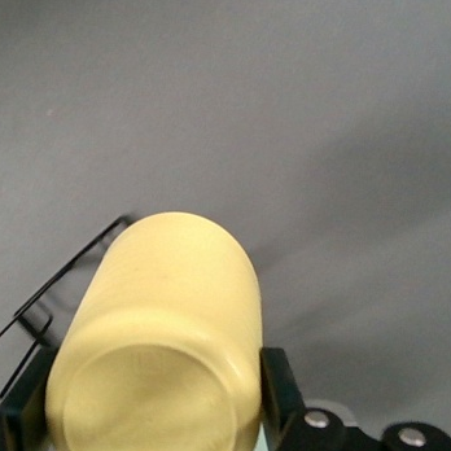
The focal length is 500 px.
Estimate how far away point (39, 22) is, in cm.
37.4
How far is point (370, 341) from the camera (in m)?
0.40
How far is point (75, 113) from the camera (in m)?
0.39
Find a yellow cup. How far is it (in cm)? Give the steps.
Location: (152, 407)
Endpoints: (55, 359), (258, 363)
Size in pixels = sqrt((258 - 55)^2 + (363 - 359)^2) = 203 px
True size: about 5.3 cm
Depth = focal length * true size / size in pixels = 500 * 5.3 / 203 = 13.1 cm
